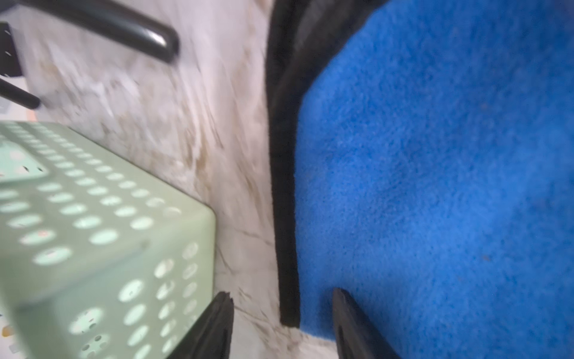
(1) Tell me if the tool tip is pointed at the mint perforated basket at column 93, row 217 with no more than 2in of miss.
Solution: No
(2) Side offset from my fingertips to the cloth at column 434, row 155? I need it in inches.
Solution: Right by 1.9in
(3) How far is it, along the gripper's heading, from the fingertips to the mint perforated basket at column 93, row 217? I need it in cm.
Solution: 1.7cm
